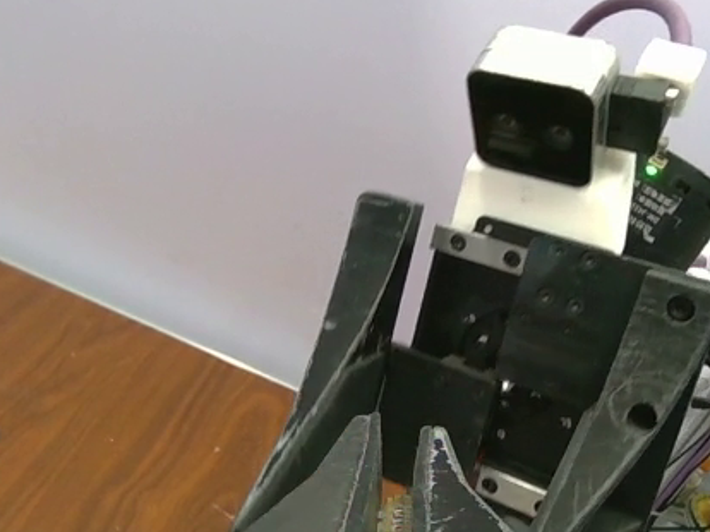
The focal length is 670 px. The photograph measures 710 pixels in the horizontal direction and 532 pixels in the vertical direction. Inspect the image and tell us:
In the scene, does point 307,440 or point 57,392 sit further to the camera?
point 57,392

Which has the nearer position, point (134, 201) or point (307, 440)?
point (307, 440)

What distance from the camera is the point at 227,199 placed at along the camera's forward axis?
2.707 feet

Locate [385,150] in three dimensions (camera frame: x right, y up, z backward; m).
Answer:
(0.035, 0.130, -0.770)

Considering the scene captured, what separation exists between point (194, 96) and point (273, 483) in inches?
26.49

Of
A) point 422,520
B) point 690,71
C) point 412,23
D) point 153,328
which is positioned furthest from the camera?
point 153,328

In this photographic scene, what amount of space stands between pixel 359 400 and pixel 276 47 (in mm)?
613

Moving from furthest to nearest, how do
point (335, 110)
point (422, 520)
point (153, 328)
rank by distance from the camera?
point (153, 328), point (335, 110), point (422, 520)

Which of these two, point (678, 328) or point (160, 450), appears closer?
point (678, 328)

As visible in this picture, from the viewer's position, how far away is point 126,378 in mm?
731

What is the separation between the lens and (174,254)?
0.861 metres

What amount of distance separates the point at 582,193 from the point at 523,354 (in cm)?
5.7

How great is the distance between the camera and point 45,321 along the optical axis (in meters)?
0.762

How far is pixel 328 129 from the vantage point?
774 mm

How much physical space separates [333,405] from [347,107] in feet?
1.981

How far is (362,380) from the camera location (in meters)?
0.211

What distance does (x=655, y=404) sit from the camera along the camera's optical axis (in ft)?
0.562

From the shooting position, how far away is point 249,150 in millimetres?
799

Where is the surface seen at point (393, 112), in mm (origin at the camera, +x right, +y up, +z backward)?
(44, 168, -754)

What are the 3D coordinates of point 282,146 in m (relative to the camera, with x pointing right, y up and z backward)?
(-0.081, 0.134, -0.790)

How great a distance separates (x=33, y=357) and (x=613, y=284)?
65.4 cm

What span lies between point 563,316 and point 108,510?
499 millimetres

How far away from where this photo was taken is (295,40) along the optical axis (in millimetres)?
747
